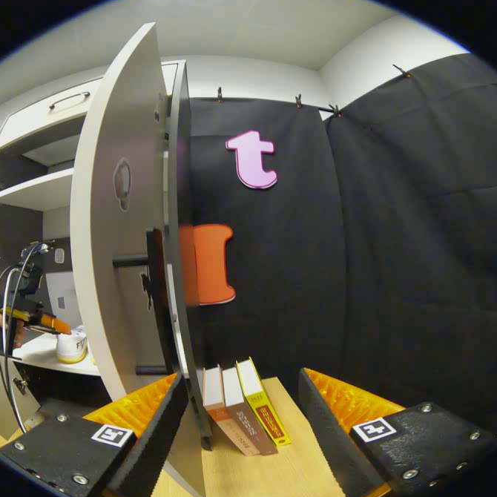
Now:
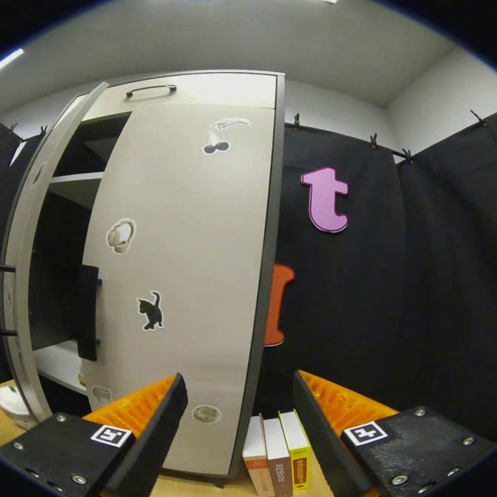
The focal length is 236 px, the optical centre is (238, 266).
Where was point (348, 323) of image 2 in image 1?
[292, 271]
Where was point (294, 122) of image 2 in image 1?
[217, 95]
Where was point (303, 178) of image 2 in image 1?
[228, 144]
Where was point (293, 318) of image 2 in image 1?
[239, 272]
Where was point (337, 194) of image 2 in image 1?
[264, 153]
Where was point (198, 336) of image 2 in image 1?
hidden
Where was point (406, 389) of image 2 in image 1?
[367, 328]
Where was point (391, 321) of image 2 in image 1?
[336, 265]
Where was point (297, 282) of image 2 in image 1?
[234, 239]
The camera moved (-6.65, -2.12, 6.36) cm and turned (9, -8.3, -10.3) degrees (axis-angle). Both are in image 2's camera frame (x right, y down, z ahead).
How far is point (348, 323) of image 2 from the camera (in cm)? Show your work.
In image 1: (292, 271)
Lens distortion: too large to triangulate
Estimated depth: about 63.5 cm
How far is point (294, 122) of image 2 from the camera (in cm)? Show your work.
In image 1: (217, 95)
Lens distortion: too large to triangulate
Estimated depth: about 76.1 cm
